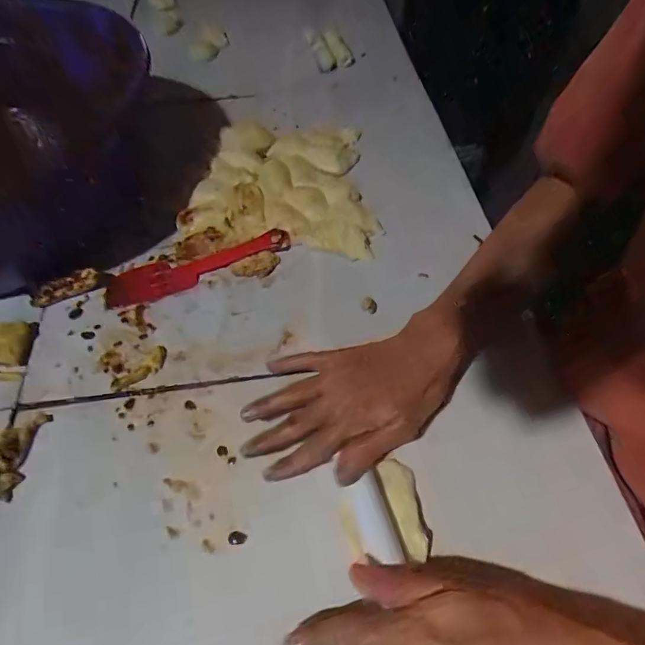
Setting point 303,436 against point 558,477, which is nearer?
point 303,436

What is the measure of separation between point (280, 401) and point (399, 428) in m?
0.098

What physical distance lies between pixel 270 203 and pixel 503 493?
56.5 centimetres

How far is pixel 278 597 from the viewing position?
0.405m

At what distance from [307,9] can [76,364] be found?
0.567m

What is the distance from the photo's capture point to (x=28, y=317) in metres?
0.458

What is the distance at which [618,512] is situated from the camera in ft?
2.070

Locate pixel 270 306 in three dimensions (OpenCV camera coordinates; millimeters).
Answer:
(-54, -17, 457)

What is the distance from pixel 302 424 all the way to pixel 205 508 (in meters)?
0.104

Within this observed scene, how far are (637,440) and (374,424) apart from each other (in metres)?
0.184

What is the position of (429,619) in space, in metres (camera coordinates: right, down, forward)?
(0.062, 0.172, 0.252)

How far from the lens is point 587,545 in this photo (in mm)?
626

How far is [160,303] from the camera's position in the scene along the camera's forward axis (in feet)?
1.509

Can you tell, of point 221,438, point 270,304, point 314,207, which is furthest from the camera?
point 314,207

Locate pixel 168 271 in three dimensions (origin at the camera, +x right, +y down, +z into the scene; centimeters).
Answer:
(-17.1, -5.6, 48.5)

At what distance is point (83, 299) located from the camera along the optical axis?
1.532 feet

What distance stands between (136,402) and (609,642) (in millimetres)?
379

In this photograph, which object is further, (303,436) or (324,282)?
(324,282)

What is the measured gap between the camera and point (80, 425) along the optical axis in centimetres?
39.7

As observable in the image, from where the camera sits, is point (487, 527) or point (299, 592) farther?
point (487, 527)

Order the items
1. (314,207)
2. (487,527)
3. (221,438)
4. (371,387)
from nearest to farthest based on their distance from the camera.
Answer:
1. (371,387)
2. (221,438)
3. (314,207)
4. (487,527)

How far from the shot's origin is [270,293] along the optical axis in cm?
46.5

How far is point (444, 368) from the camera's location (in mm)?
335
